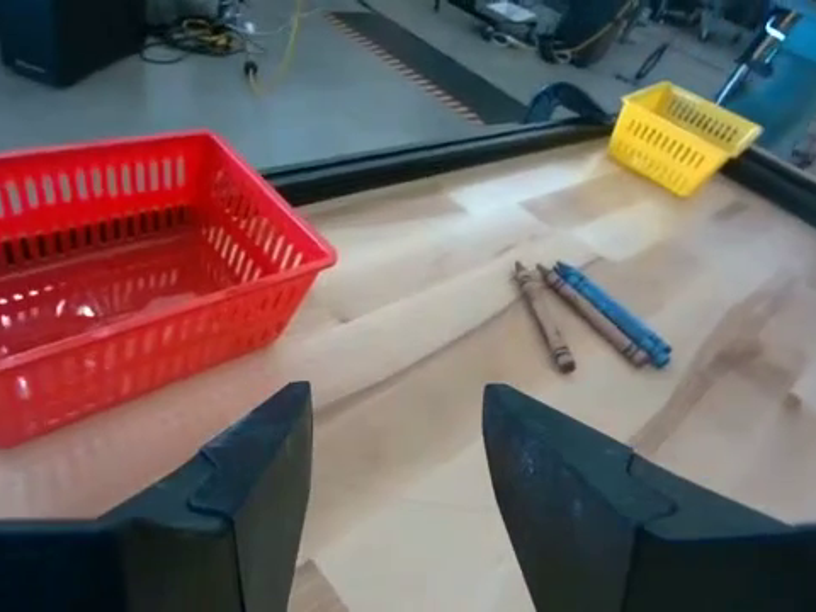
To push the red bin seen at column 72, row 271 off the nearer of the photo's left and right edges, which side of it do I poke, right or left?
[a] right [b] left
[a]
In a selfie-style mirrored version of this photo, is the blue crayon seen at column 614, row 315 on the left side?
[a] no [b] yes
[b]
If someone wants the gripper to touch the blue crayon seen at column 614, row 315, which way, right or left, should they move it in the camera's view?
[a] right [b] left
[a]
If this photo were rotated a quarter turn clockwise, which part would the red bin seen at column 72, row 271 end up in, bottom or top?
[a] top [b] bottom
[a]
